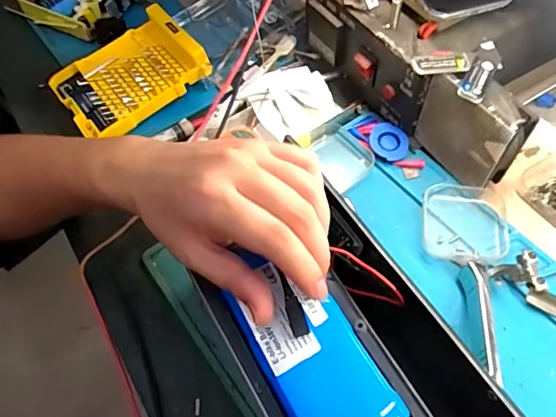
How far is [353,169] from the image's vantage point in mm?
415

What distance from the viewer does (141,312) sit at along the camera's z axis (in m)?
0.360

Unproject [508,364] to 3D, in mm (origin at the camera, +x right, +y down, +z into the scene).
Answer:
(157, 106, 321)

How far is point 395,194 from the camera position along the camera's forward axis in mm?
399

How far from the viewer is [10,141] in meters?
0.370

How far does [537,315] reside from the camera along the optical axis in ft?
1.106

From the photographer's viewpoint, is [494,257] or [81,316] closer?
[494,257]

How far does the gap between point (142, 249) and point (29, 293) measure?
973mm

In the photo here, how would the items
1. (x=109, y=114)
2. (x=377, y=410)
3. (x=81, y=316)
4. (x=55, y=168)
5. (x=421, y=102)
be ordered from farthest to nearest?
(x=81, y=316), (x=109, y=114), (x=421, y=102), (x=55, y=168), (x=377, y=410)

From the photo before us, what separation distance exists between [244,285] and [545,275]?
0.771 ft

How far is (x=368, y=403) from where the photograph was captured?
0.856ft

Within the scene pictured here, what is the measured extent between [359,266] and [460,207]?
14.2 cm

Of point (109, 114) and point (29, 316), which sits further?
point (29, 316)

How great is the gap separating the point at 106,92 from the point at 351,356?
33.7 cm

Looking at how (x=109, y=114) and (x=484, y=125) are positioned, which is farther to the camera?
(x=109, y=114)

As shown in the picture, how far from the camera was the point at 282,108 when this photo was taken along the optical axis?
45.0 centimetres

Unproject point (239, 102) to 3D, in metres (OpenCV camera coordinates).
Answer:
(-0.037, -0.102, 0.457)

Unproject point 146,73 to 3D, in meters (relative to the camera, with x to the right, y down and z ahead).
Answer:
(-0.125, -0.129, 0.457)

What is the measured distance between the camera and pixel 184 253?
0.281m

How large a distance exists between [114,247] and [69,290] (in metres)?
0.906

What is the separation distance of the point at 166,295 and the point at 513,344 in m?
0.250

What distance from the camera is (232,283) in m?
0.268

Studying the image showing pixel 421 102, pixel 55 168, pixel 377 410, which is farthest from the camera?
pixel 421 102
